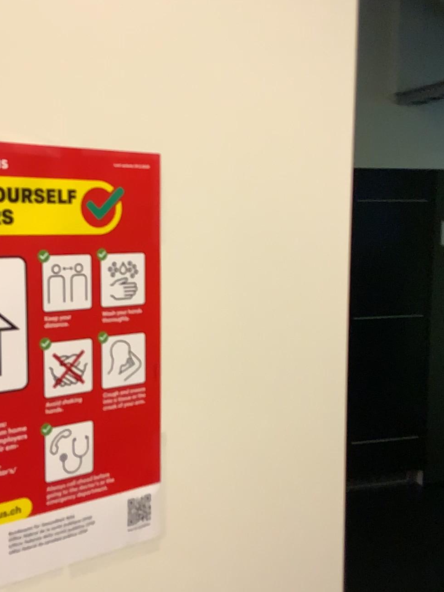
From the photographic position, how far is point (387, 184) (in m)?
4.17

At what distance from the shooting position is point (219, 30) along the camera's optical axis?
0.79m

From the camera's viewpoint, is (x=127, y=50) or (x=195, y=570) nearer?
(x=127, y=50)

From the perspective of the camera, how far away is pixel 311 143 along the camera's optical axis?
0.90 meters

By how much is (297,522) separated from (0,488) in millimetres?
415

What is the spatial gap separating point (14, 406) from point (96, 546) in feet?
0.61

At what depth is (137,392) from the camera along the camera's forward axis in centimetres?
76

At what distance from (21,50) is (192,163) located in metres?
0.22

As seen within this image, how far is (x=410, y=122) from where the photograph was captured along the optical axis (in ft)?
15.8

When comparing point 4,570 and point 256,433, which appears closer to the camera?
point 4,570

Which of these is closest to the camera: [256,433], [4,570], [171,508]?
[4,570]

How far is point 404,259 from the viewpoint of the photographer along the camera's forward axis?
166 inches

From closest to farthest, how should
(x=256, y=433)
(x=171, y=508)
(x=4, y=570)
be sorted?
(x=4, y=570) < (x=171, y=508) < (x=256, y=433)

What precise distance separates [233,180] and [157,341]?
0.67ft

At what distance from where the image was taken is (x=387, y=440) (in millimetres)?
4306

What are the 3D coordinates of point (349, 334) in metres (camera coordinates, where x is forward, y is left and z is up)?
(4.26, -0.74, -0.22)

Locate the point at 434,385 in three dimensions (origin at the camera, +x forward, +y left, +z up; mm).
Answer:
(4436, -1287, -543)

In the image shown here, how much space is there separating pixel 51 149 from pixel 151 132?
0.11 meters

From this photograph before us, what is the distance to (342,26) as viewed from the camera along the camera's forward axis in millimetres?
894

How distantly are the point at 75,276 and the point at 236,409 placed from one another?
27cm

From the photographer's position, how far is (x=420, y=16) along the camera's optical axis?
15.7ft

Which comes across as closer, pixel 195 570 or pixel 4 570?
pixel 4 570

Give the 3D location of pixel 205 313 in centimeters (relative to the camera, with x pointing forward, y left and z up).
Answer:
(81, 2, -2)
